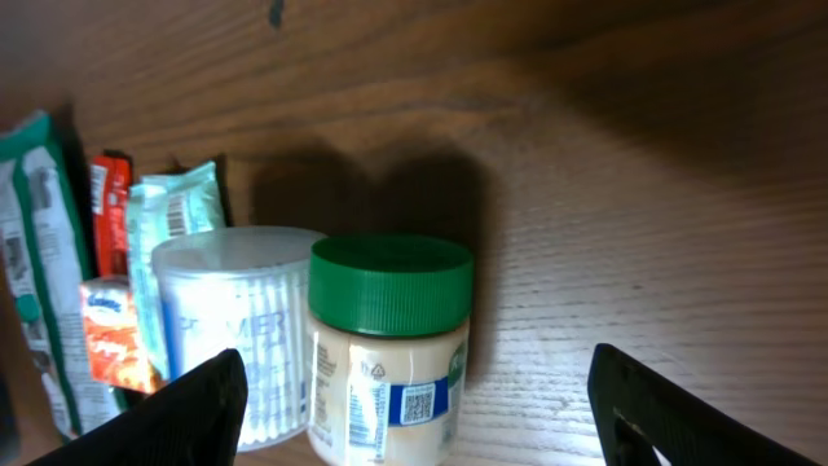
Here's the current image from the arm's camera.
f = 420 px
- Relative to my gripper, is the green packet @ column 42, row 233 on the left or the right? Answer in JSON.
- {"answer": "left"}
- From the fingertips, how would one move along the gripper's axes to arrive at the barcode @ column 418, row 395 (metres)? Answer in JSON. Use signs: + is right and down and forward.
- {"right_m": 0.003, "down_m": 0.045, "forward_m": 0.041}
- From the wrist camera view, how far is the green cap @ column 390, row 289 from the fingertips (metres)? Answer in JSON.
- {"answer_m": 0.050}
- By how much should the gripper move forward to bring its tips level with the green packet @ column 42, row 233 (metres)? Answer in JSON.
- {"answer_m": 0.211}
